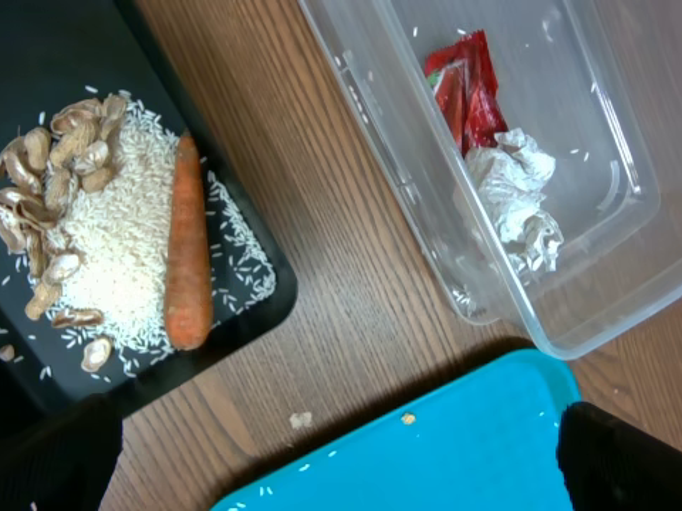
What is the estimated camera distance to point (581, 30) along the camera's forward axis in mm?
327

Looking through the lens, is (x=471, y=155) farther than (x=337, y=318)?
No

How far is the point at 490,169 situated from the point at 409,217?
75mm

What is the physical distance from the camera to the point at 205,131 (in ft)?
0.92

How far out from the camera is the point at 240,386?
1.015ft

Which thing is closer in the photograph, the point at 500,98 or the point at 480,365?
the point at 500,98

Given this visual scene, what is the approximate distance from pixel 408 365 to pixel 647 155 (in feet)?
0.78

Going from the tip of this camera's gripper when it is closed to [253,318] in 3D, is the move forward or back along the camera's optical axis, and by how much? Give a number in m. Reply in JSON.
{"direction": "forward", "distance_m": 0.207}

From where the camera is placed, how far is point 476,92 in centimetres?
29.0

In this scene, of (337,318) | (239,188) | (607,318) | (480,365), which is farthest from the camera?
(480,365)

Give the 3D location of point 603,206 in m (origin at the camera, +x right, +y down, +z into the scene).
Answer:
(0.201, -0.037, 0.351)

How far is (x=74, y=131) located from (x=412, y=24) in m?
0.22

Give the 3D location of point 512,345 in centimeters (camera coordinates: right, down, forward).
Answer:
(13.1, 6.9, 35.3)

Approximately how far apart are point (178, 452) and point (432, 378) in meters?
0.18

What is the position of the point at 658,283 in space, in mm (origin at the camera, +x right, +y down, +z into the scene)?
(178, 16, 256)

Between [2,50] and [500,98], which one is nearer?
[2,50]

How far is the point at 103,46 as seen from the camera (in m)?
0.26

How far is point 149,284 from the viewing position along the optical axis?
279mm

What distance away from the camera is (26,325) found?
0.896 feet

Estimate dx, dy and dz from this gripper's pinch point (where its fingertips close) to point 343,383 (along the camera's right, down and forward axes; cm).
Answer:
(0.2, 5.7, 23.0)

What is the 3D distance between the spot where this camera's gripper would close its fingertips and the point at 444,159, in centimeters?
15.5

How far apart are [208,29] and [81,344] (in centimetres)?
20.7

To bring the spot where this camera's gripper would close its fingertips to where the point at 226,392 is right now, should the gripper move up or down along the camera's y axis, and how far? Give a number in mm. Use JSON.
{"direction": "down", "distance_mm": 58}

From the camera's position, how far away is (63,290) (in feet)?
0.89

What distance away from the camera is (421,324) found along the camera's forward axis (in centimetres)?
33.3

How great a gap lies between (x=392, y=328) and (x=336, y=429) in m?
0.08

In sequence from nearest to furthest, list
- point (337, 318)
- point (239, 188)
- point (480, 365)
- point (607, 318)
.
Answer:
point (607, 318), point (239, 188), point (337, 318), point (480, 365)
